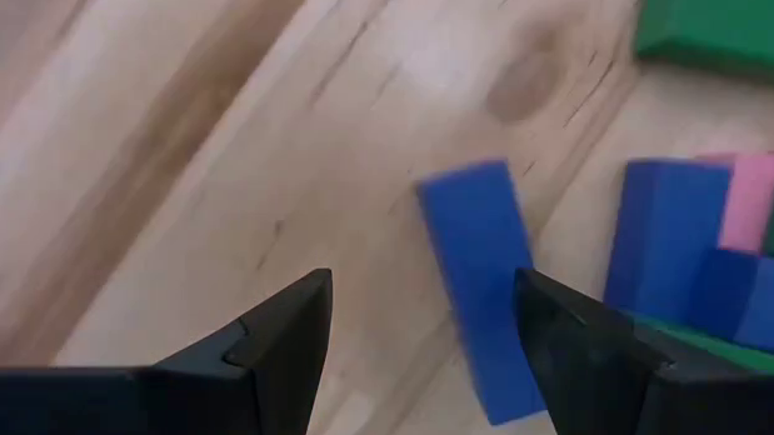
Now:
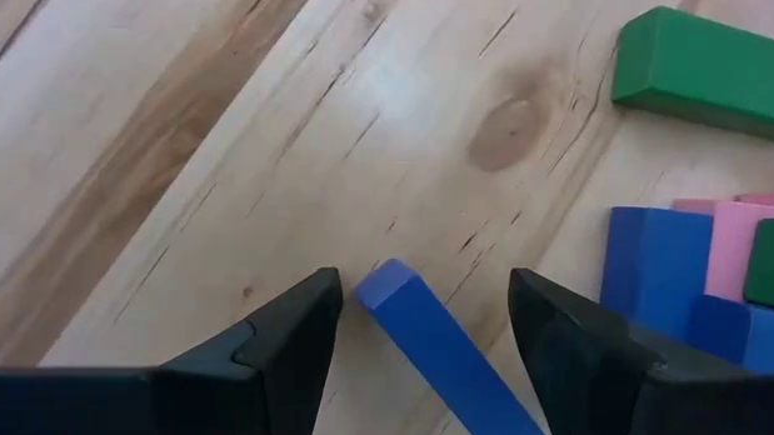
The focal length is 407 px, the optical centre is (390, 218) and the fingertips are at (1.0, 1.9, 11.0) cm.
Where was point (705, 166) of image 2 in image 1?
[732, 121]
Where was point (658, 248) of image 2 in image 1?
[671, 198]
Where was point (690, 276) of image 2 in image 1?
[704, 228]
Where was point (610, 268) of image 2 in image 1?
[624, 218]
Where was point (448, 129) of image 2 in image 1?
[466, 82]
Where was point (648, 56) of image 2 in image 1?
[668, 6]
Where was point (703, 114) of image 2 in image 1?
[731, 67]
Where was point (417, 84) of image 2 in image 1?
[437, 38]
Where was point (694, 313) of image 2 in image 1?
[706, 264]
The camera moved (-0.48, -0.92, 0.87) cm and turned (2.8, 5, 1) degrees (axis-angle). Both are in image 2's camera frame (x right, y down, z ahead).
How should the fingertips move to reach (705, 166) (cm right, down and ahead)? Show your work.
Same point in image 1: (732, 121)
Lens distortion: small
With the camera's turn undone = (732, 121) rotated by (-2.8, -5, -1) degrees = (671, 142)
Disparity in x = 671 - 705 = -34 px
Pixels from centre = 671 - 390 = 281 px
Depth = (focal length * move right - pixels from centre * move ahead) / disparity = (407 * (-0.48) - 281 * 0.87) / (-34) = (-195.36 - 244.47) / (-34) = -439.83 / (-34) = 12.9 cm
Right of the camera ≈ 10.2 cm
Down from the camera ≈ -1.7 cm
Offset = (right, down, depth) - fingertips = (10.2, -1.7, 12.9) - (1.0, 1.9, 11.0) = (9.2, -3.6, 1.9) cm
Is that point where the fingertips would close? no
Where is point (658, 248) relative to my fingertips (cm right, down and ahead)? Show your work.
Same point in image 1: (671, 198)
Lens distortion: small
With the camera's turn undone = (671, 198) rotated by (-2.8, -5, -1) degrees = (621, 214)
Disparity in x = 621 - 658 = -37 px
Pixels from centre = 621 - 390 = 231 px
Depth = (focal length * move right - pixels from centre * move ahead) / disparity = (407 * (-0.48) - 231 * 0.87) / (-37) = (-195.36 - 200.97) / (-37) = -396.33 / (-37) = 10.7 cm
Right of the camera = (x - centre x) * depth / focal length = (658 - 390) * 10.7 / 407 = 7.0 cm
Down from the camera = (y - centre y) * depth / focal length = (248 - 218) * 10.7 / 407 = 0.8 cm
Offset = (right, down, depth) - fingertips = (7.0, 0.8, 10.7) - (1.0, 1.9, 11.0) = (6.0, -1.1, -0.3) cm
Is that point where the fingertips would close? no
